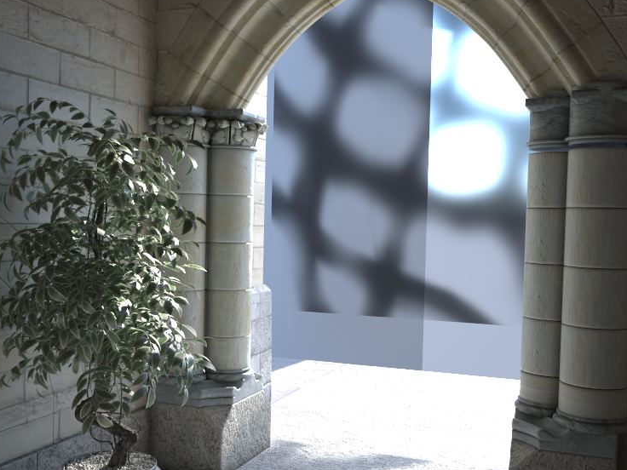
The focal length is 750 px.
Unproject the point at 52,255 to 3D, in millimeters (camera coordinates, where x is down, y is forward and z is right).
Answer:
(64, 2390, -832)

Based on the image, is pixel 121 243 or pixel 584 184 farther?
pixel 584 184

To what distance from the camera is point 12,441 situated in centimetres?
275

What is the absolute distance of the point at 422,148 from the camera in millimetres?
5049

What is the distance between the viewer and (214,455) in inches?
137

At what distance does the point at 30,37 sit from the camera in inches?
110

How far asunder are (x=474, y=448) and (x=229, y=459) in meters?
1.38

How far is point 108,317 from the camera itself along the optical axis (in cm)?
228

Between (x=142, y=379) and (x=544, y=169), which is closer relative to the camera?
(x=142, y=379)

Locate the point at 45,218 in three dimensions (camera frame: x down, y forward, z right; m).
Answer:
(-0.06, 2.90, -1.03)

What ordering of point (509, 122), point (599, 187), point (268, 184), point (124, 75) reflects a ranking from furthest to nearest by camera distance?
point (268, 184) → point (509, 122) → point (124, 75) → point (599, 187)

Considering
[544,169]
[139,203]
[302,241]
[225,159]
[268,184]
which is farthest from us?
[268,184]

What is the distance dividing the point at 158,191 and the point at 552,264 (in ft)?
5.36

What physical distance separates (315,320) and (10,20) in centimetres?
748

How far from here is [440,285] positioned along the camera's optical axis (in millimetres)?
5012

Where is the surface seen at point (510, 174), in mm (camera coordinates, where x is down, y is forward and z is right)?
(-382, 4852, 1259)

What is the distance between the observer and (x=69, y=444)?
3033mm

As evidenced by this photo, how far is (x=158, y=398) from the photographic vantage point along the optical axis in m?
3.57

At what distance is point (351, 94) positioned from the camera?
17.1ft

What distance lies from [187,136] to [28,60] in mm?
891

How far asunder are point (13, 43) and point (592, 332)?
2.41 m

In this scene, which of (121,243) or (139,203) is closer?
(121,243)

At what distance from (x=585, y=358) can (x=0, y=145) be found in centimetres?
232
